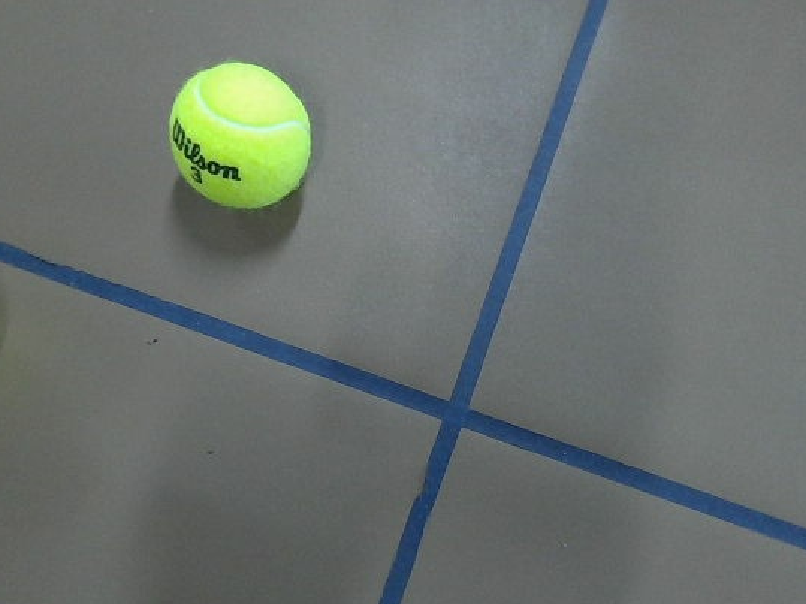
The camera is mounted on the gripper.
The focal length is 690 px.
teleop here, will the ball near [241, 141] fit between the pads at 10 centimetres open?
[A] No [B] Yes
B
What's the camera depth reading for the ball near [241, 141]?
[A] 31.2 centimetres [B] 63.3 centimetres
A
